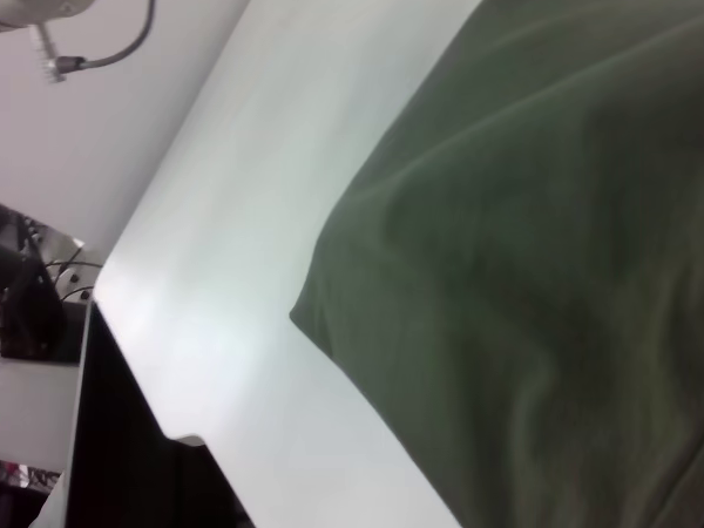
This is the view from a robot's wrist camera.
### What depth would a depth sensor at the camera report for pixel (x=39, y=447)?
Pixel (x=39, y=447) has a depth from the camera of 1698 mm.

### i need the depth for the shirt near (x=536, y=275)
The distance from the camera to the shirt near (x=536, y=275) is 276 mm.

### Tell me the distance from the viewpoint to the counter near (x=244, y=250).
In this image, the depth of the counter near (x=244, y=250) is roughly 526 mm.

